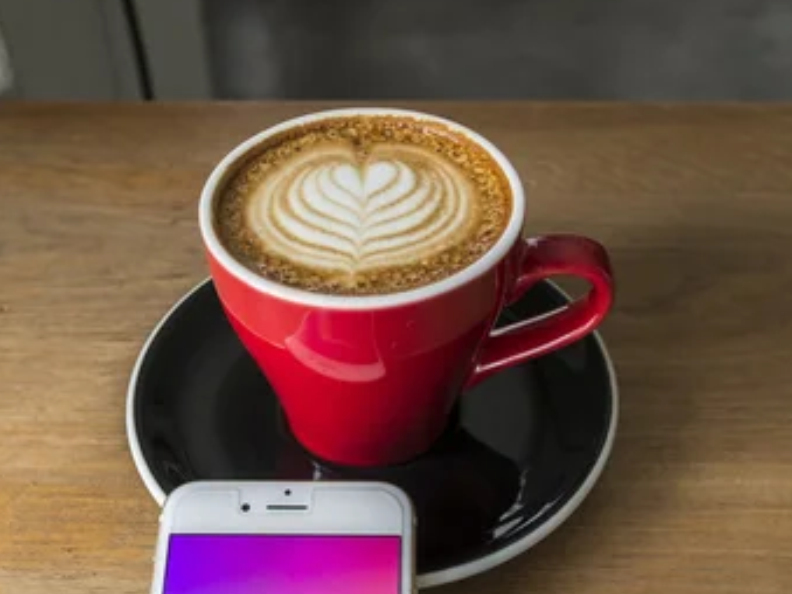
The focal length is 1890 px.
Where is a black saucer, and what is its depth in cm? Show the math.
Location: (449, 485)
Edges: (127, 401), (603, 466)
Apparent size = √((603 - 127)² + (466 - 401)²) = 480 px
Physical size ≈ 13.5 cm
Distance = focal length × physical size / apparent size = 1890 × 13.5 / 480 = 53.2 cm
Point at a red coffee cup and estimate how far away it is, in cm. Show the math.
Location: (400, 337)
Edges: (246, 347), (610, 291)
Apparent size = √((610 - 246)² + (347 - 291)²) = 368 px
Physical size ≈ 9.6 cm
Distance = focal length × physical size / apparent size = 1890 × 9.6 / 368 = 49.3 cm
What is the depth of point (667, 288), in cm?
57.9
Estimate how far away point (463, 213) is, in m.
0.50
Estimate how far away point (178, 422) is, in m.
0.54
